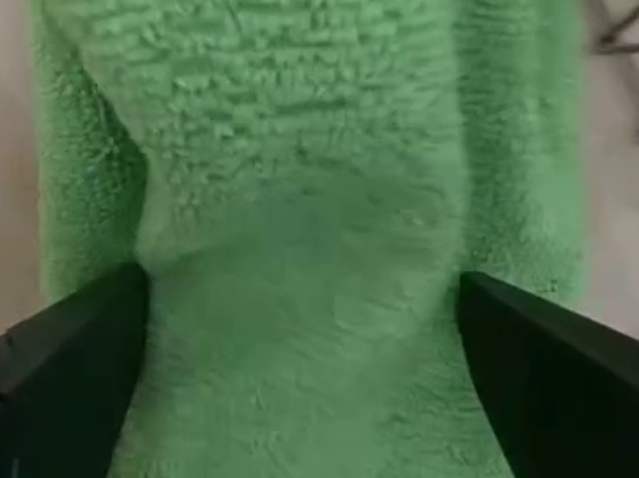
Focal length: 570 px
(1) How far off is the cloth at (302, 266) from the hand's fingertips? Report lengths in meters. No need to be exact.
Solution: 0.01 meters, roughly.
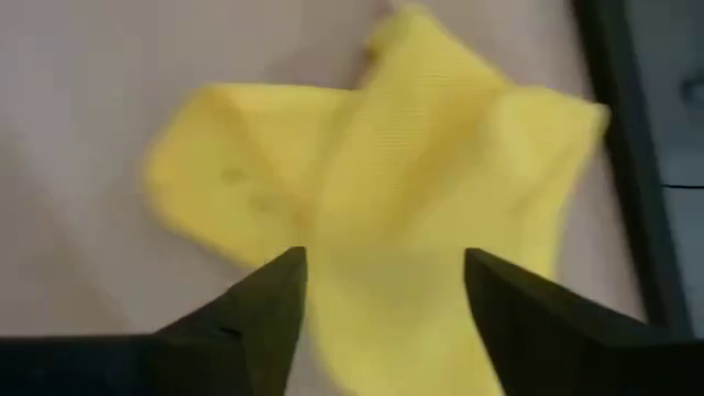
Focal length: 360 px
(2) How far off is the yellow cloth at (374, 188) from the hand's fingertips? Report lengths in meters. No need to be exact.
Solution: 0.07 meters, roughly.
